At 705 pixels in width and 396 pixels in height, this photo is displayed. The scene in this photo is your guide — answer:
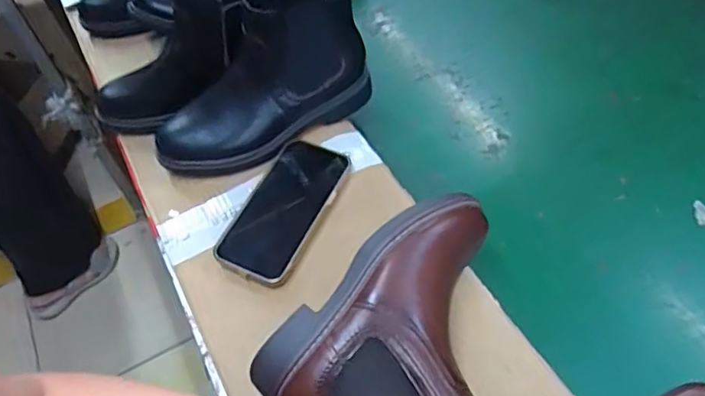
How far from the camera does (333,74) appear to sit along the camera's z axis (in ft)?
1.96

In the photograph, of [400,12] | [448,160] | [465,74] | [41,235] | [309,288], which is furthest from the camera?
[41,235]

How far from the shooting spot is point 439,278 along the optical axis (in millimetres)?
450

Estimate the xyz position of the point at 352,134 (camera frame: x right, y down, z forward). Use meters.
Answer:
(0.000, -0.072, 0.638)

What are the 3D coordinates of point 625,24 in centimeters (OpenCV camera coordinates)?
(38.4, -24.4, 78.9)

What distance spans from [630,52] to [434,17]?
0.27 metres

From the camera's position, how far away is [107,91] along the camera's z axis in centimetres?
66.3

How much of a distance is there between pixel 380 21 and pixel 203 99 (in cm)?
31.7

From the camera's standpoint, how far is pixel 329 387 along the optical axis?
1.369ft

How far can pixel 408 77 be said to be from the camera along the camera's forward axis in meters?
0.72

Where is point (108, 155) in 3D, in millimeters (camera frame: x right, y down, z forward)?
(-661, -115, 1509)

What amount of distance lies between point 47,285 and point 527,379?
1243mm

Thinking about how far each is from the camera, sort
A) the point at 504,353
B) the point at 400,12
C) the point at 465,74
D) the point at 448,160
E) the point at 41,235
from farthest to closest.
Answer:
the point at 41,235, the point at 400,12, the point at 465,74, the point at 448,160, the point at 504,353

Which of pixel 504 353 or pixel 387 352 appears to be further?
pixel 504 353

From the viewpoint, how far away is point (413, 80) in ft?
2.35

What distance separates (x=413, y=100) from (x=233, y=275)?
317 millimetres

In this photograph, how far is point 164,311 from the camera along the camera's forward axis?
1.47 metres

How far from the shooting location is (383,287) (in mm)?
435

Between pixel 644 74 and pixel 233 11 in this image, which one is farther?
pixel 644 74

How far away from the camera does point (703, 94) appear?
0.67 m

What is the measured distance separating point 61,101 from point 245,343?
960mm

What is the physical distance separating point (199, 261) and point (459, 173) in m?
0.30

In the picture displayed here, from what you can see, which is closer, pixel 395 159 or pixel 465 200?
pixel 465 200
